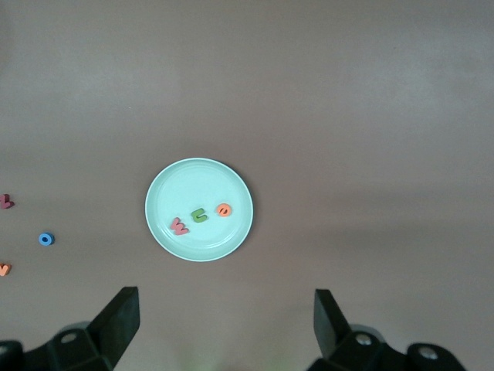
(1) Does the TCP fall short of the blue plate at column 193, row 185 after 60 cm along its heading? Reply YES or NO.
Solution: NO.
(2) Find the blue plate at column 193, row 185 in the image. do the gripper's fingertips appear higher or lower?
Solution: Lower.
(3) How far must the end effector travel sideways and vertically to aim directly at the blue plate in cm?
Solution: left by 9.0, up by 1.6
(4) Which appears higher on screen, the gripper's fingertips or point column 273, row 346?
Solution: The gripper's fingertips.
